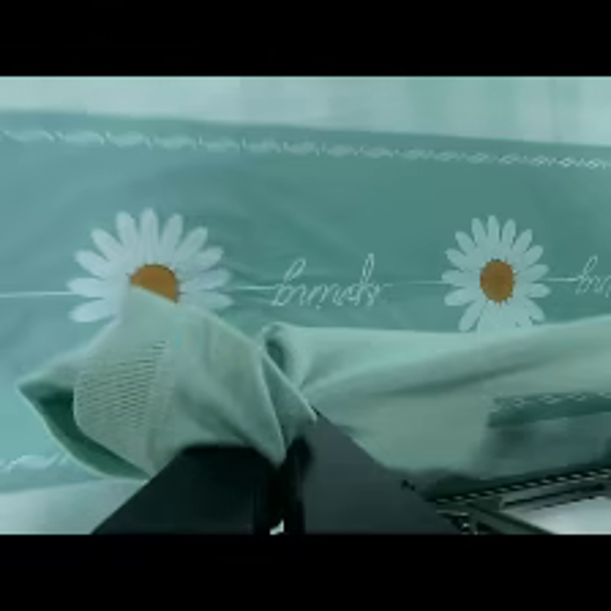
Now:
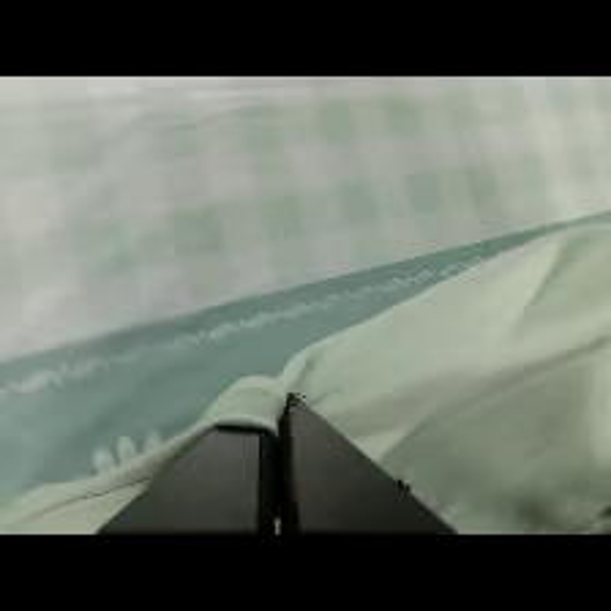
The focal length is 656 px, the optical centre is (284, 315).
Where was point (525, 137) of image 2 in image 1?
out of view
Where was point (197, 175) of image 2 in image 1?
out of view
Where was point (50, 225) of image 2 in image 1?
out of view
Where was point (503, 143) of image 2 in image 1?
out of view
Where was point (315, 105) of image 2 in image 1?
out of view
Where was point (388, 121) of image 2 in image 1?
out of view
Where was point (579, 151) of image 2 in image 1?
out of view
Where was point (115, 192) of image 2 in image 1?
out of view
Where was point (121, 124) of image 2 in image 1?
out of view
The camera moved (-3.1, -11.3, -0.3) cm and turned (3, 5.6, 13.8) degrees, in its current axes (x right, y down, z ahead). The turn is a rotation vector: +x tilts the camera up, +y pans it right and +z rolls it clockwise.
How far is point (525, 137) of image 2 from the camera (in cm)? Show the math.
Match in image 1: out of view, so can't triangulate
Depth by eye ~ 69.5 cm
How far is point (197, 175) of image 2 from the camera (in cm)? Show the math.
Match in image 1: out of view, so can't triangulate
Depth by eye ~ 51.8 cm
